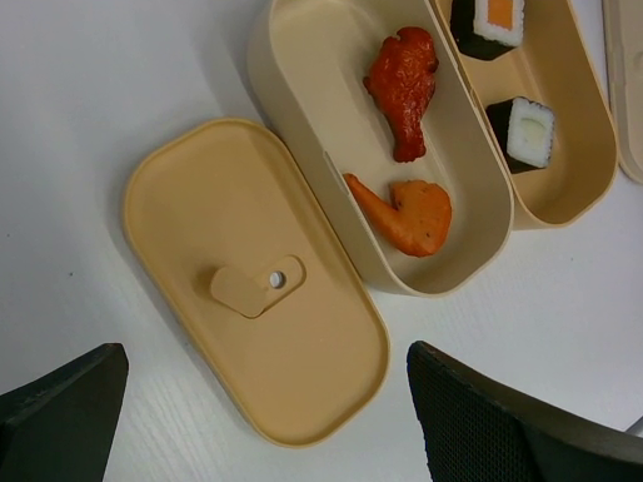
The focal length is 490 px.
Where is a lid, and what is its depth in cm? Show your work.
Position in the image: (229, 229)
Edge pixels: (175, 141), (347, 420)
Size in the image = √((347 - 175)² + (420 - 141)²) = 328 px
Actual size ≈ 18.7 cm
Distance from the camera = focal length · actual size / size in the image = 490 · 18.7 / 328 = 27.9 cm
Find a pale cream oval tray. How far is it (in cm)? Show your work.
Position in the image: (315, 44)
Edge pixels: (303, 171), (467, 91)
Size in the image = √((467 - 303)² + (171 - 91)²) = 182 px
Actual size ≈ 10.7 cm
Distance from the camera = focal length · actual size / size in the image = 490 · 10.7 / 182 = 28.8 cm
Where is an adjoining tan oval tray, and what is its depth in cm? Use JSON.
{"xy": [548, 71], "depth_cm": 33.4}
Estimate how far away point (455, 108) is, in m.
0.286
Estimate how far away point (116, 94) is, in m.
0.247
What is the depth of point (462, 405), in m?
0.107
